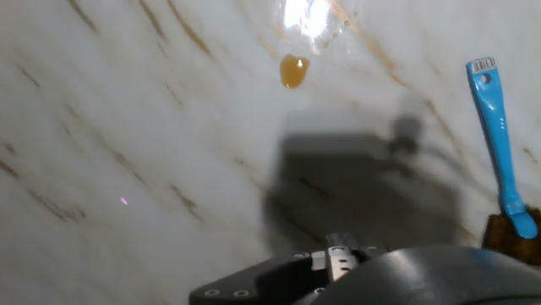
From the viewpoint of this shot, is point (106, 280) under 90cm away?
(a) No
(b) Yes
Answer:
(b) Yes
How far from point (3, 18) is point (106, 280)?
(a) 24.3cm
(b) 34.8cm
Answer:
(a) 24.3cm
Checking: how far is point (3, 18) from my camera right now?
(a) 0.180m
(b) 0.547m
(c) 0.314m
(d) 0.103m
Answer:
(c) 0.314m
